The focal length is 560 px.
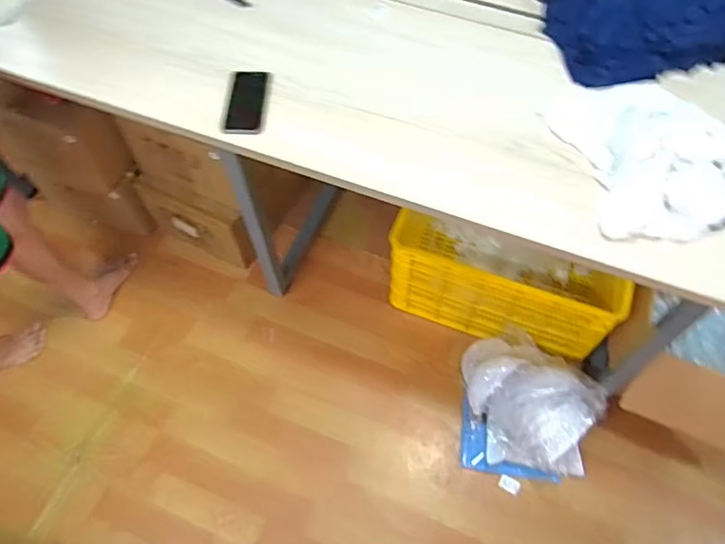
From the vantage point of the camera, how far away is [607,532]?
4.507 feet

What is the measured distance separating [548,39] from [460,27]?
0.644 ft

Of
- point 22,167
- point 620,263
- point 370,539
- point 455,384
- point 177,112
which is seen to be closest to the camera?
point 620,263

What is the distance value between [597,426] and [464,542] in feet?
1.452

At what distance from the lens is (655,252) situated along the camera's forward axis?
0.970 m

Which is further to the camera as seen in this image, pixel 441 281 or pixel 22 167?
pixel 22 167

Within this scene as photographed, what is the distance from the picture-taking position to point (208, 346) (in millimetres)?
1693

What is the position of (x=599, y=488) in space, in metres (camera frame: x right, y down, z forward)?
(0.602, 0.549, 1.406)

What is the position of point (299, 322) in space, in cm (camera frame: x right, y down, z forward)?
(-19.4, 15.7, 174.3)

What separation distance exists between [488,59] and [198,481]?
1.267m

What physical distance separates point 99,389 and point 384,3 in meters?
1.298

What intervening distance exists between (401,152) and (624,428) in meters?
0.946

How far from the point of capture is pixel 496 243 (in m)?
1.796

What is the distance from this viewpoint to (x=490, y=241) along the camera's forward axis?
1.801 metres

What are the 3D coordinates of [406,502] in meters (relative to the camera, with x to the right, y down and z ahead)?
(0.113, 0.592, 1.438)

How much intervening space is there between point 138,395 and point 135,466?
200 millimetres

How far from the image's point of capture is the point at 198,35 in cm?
125.7

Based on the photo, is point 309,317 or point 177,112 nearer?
point 177,112

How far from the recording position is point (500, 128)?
113.8cm

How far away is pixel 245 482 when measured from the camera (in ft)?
4.873

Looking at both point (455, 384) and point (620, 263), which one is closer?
point (620, 263)

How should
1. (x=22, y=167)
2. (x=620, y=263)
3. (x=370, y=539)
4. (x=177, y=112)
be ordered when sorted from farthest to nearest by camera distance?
(x=22, y=167), (x=370, y=539), (x=177, y=112), (x=620, y=263)

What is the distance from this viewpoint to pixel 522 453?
139.8 cm
